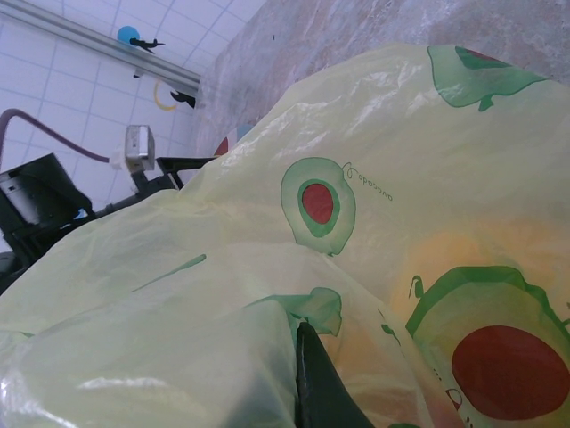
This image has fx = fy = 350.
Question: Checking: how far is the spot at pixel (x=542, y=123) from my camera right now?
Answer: Around 16.2cm.

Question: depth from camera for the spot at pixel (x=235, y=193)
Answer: Estimated at 21.1cm.

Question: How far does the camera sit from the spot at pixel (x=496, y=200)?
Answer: Close to 16.7cm.

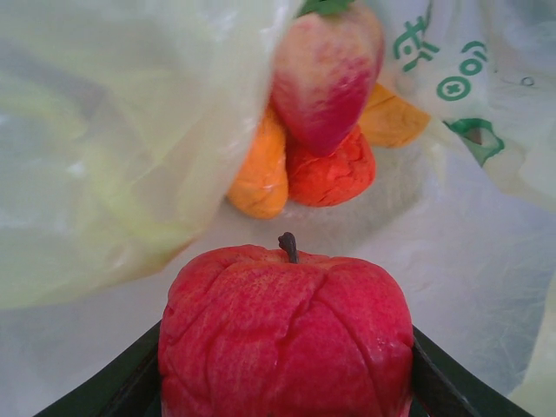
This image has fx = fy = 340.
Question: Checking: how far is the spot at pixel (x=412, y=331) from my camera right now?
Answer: Around 7.4cm.

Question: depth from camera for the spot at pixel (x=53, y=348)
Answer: Estimated at 15.1cm.

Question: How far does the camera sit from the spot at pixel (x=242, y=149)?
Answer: Close to 17.4cm.

